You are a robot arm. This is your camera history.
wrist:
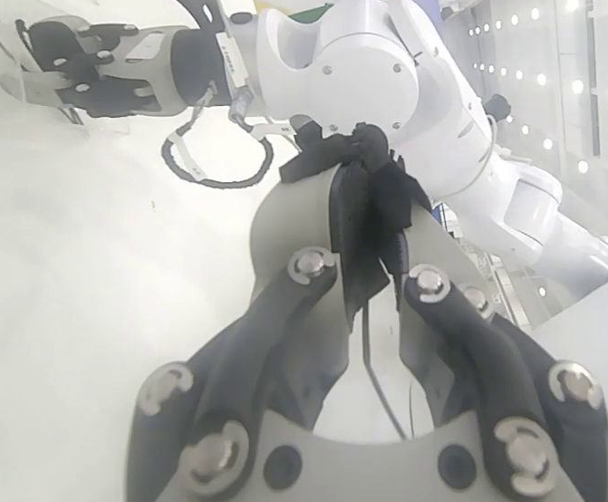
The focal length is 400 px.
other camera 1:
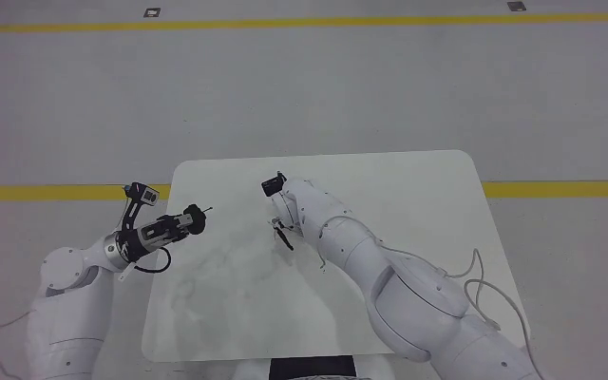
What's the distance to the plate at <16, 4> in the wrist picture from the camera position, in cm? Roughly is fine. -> 34 cm
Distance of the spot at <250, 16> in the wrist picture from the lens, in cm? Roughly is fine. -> 26 cm
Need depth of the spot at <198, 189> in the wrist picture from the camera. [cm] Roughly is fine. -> 54 cm
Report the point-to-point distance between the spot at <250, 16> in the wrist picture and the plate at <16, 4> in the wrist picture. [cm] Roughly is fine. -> 21 cm
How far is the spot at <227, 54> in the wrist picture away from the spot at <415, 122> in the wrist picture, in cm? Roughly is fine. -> 13 cm
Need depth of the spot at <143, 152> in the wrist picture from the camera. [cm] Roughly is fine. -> 45 cm
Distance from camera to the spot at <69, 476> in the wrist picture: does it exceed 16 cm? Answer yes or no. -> yes
